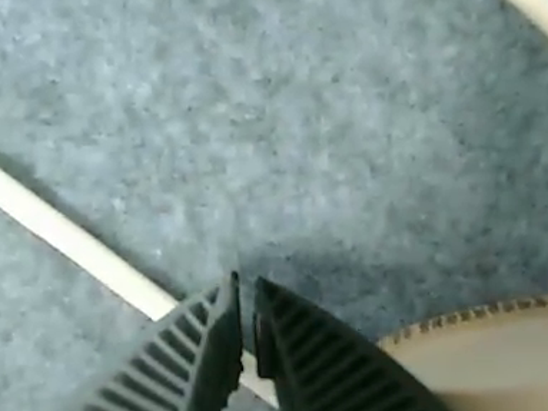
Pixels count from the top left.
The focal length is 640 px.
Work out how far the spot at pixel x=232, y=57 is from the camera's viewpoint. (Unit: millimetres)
120
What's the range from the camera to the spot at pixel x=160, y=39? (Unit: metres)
0.119
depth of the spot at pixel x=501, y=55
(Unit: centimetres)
12.1
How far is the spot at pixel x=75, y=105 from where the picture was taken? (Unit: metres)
0.121
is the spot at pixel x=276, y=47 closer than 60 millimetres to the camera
no
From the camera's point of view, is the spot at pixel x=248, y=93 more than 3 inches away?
yes
